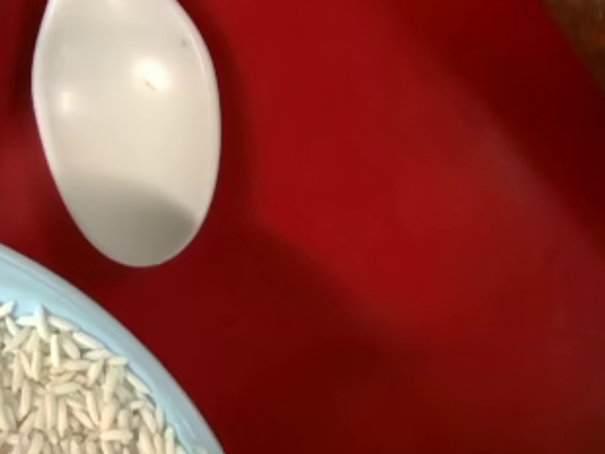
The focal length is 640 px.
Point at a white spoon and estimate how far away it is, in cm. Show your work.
Pixel: (126, 89)
Opposite edges: (34, 108), (218, 108)
Size in pixels = 218 − 34 = 184 px
Actual size ≈ 3.2 cm
Distance from the camera = focal length × actual size / size in pixels = 640 × 3.2 / 184 = 11.1 cm
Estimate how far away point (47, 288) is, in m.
0.105
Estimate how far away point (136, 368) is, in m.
0.112
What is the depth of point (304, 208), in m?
0.121
